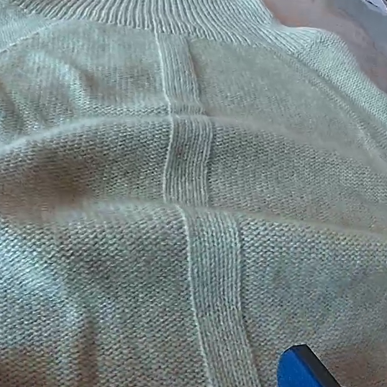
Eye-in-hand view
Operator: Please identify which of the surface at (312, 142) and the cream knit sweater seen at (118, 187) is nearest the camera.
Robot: cream knit sweater seen at (118, 187)
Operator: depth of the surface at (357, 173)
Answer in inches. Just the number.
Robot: 7.4
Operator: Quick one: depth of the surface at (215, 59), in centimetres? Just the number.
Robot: 20.8
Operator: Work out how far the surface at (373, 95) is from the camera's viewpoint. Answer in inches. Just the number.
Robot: 9.5
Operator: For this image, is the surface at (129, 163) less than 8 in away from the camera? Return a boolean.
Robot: true
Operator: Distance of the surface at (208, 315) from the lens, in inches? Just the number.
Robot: 4.6
